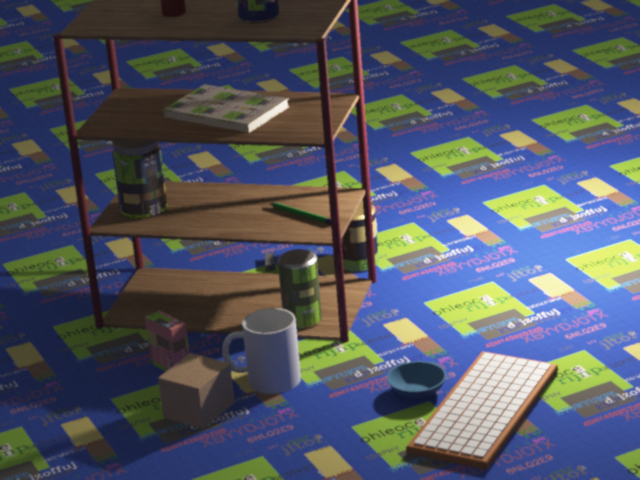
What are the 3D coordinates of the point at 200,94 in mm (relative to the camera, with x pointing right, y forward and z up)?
(-201, 3161, 245)

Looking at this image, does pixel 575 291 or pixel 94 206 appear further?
pixel 94 206

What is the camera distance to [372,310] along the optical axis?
3213 mm

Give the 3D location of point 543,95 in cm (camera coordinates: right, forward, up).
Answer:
(47.9, 401.9, 30.9)

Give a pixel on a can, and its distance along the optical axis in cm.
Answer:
(300, 286), 312.0 cm

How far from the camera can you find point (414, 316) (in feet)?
10.442

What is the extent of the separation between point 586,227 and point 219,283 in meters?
0.682

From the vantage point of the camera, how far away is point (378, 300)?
10.643 ft

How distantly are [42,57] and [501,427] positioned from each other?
6.652ft

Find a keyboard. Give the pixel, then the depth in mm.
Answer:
(482, 410), 2864 mm

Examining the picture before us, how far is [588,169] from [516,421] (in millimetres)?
951

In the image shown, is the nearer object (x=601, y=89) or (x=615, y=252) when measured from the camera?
(x=615, y=252)

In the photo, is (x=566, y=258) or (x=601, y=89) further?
(x=601, y=89)

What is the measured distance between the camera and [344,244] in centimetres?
332.3

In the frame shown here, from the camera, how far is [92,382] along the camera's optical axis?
306.5 cm

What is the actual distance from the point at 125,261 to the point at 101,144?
0.571 meters

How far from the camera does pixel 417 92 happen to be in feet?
13.416

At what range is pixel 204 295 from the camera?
3297 mm

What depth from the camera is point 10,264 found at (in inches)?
137.00
